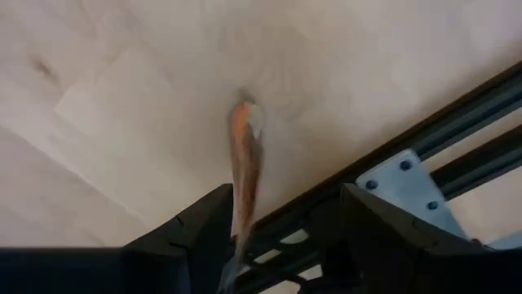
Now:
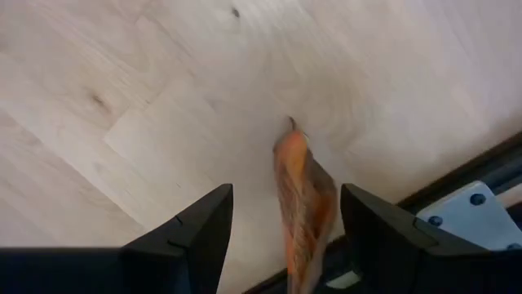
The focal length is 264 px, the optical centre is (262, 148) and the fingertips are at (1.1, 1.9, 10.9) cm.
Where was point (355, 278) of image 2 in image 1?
[305, 235]
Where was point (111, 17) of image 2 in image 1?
out of view
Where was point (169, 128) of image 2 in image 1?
[122, 98]
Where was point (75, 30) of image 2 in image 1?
out of view
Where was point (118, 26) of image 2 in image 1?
out of view
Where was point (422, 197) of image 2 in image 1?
[360, 164]
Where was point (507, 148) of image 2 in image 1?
[436, 119]
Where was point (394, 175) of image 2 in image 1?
[340, 144]
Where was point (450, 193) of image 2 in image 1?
[384, 160]
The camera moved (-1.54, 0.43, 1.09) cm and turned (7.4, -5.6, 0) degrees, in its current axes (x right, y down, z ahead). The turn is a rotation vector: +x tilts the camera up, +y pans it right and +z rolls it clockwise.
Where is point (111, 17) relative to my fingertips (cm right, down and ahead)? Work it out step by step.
Same point in image 1: out of view, so can't triangulate
Depth ≈ 18.5 cm
Right of the camera ≈ -10.7 cm
Down from the camera ≈ -9.3 cm
From the fingertips = (right, down, depth) - fingertips = (-10.7, -9.3, 18.5) - (1.1, 1.9, 10.9) = (-11.8, -11.2, 7.6) cm
Would the fingertips close on that exact spot? no
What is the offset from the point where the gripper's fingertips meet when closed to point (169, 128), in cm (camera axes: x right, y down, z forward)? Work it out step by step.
Same point in image 1: (122, 98)
Lens distortion: small
Without the rotation = (122, 98) rotated by (-7.4, 5.6, 0) degrees = (155, 134)
Parallax in x = 155 - 169 = -14 px
Pixels from centre = 155 - 262 = -107 px
Depth = (focal length × move right - pixels from centre × move ahead) / parallax = (264 × (-1.54) - (-107) × 1.09) / (-14) = (-406.56 - (-116.63)) / (-14) = -289.93 / (-14) = 20.7 cm
Right of the camera = (x - centre x) × depth / focal length = (169 - 262) × 20.7 / 264 = -7.3 cm
Down from the camera = (y - centre y) × depth / focal length = (128 - 148) × 20.7 / 264 = -1.6 cm
From the fingertips = (right, down, depth) - fingertips = (-7.3, -1.6, 20.7) - (1.1, 1.9, 10.9) = (-8.4, -3.5, 9.8) cm
Would the fingertips close on that exact spot? no
